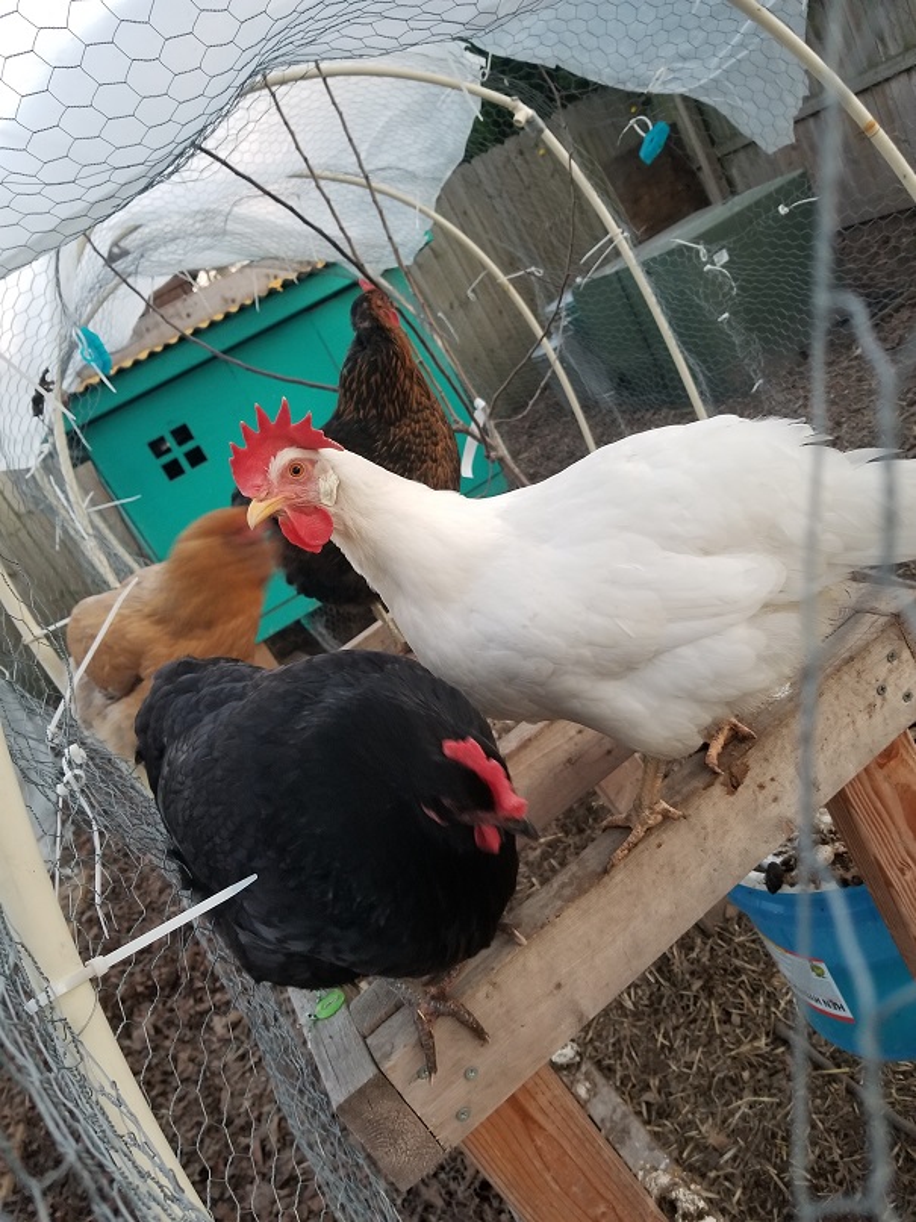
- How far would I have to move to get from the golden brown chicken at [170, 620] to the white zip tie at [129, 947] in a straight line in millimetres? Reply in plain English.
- Roughly 678 millimeters.
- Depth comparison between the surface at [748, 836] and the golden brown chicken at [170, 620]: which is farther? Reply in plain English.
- The golden brown chicken at [170, 620], by depth.
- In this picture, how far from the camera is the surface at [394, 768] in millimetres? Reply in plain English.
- I'd say 804 millimeters.
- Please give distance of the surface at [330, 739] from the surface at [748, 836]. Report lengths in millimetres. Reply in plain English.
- Somewhere around 314 millimeters.
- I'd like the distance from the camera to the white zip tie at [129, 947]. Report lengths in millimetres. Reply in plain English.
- That's 607 millimeters.
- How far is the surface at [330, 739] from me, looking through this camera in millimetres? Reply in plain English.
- Looks like 815 millimeters.
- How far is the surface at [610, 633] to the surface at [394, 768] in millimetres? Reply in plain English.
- Best guess: 187 millimeters.
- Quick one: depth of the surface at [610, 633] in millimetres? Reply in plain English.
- I'd say 822 millimeters.
